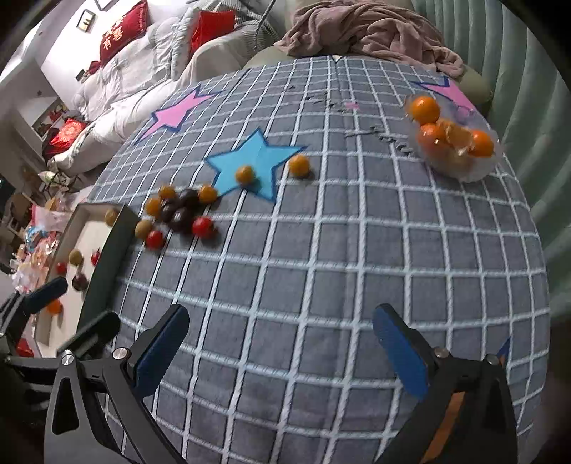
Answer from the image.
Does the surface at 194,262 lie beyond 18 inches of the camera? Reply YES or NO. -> NO
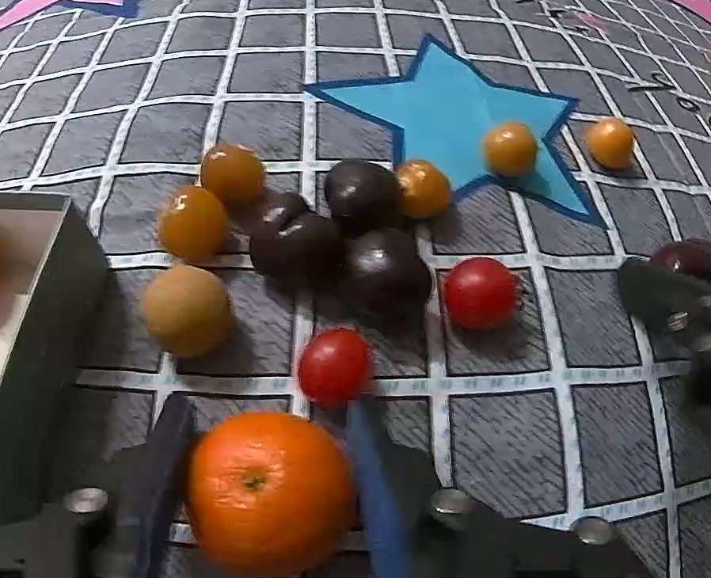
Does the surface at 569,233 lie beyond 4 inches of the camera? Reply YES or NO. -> YES
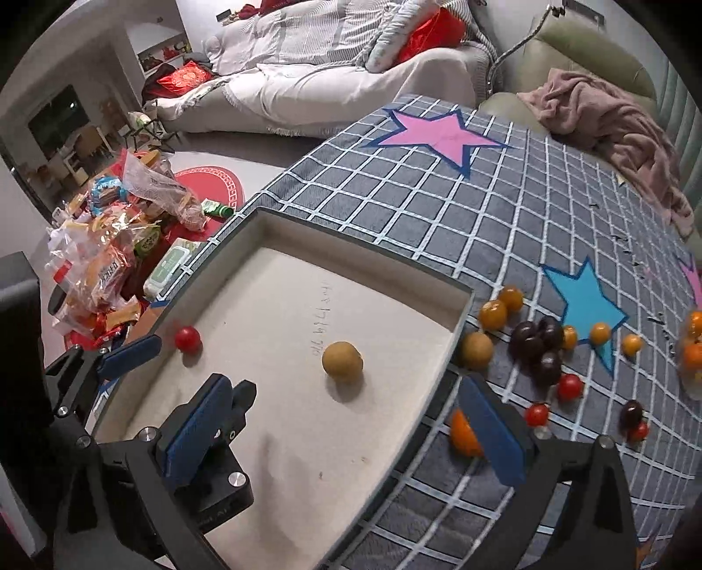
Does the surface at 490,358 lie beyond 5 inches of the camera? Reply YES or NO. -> YES
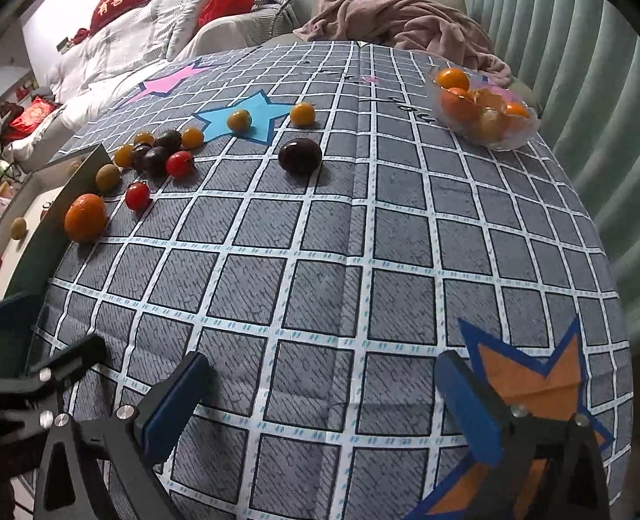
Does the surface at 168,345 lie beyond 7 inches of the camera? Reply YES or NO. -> NO
